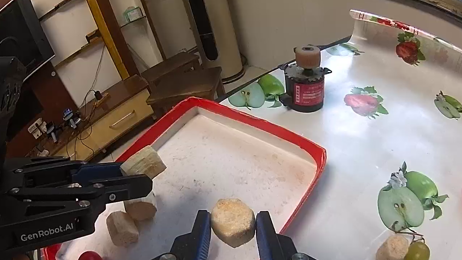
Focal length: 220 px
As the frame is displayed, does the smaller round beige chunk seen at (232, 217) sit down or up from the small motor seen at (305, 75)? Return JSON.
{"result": "down"}
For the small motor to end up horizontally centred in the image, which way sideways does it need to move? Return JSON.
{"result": "left"}
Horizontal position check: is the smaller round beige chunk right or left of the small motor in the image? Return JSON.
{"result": "left"}
